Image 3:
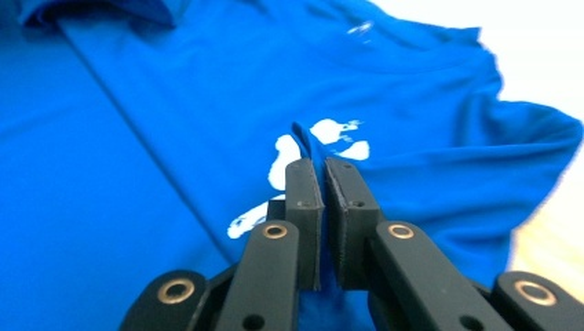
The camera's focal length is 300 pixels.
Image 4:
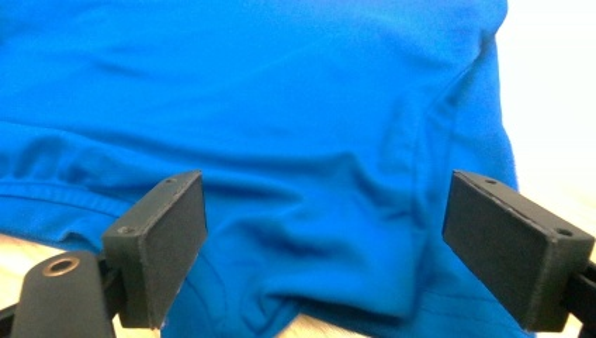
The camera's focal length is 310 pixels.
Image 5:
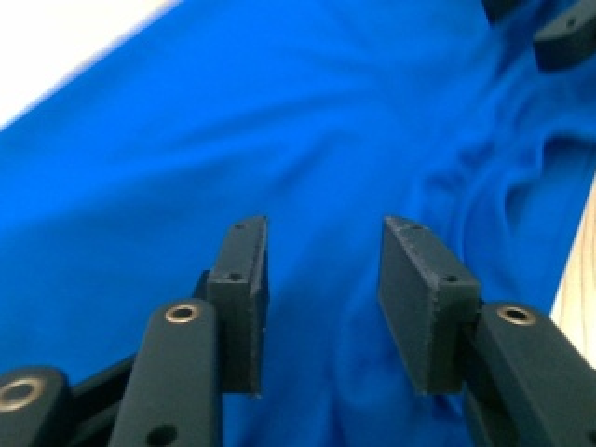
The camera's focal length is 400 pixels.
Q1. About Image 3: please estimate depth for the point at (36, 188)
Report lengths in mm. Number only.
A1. 130

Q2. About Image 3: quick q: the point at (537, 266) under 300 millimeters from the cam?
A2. Yes

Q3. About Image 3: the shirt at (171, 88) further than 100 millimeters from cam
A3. Yes

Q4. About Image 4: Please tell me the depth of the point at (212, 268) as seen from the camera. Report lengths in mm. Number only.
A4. 107

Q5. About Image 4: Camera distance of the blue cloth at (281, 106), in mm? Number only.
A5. 155

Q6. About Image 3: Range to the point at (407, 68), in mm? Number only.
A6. 166

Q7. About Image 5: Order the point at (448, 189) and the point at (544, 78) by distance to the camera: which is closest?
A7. point at (448, 189)

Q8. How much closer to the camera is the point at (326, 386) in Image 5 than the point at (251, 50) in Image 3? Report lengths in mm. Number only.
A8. 76

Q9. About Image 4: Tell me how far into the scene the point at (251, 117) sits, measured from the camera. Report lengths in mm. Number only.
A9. 151

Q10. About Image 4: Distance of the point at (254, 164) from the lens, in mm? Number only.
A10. 130

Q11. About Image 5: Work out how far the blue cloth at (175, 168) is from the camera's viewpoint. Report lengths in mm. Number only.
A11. 154

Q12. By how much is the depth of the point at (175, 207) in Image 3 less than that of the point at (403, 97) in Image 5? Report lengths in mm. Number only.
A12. 51

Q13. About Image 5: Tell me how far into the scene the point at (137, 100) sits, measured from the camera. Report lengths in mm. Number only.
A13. 171

